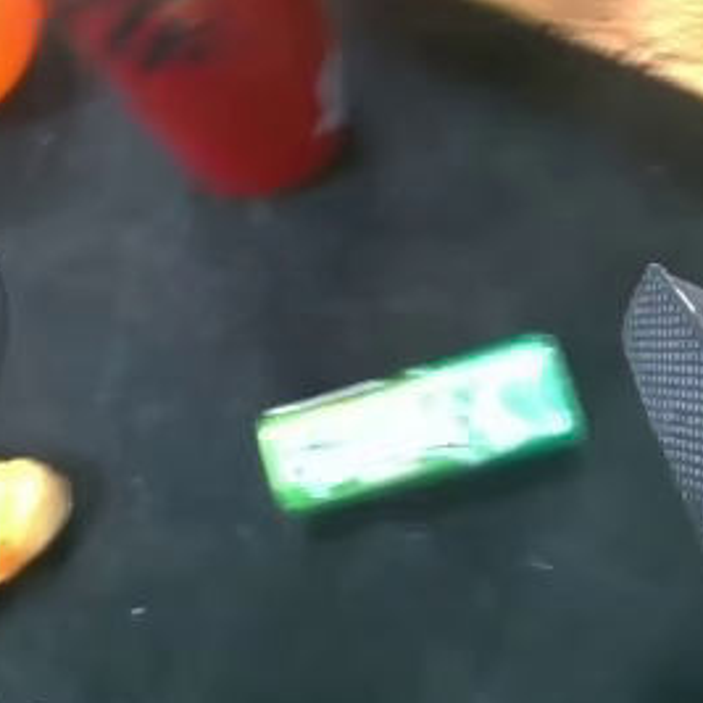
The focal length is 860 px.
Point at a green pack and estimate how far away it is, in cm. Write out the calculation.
Location: (472, 412)
Opposite edges: (267, 467), (569, 384)
Size in pixels = √((569 - 267)² + (467 - 384)²) = 313 px
Actual size ≈ 8.2 cm
Distance = focal length × actual size / size in pixels = 860 × 8.2 / 313 = 22.5 cm
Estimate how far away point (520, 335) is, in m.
0.24
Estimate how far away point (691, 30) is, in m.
0.22
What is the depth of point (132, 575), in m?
0.26
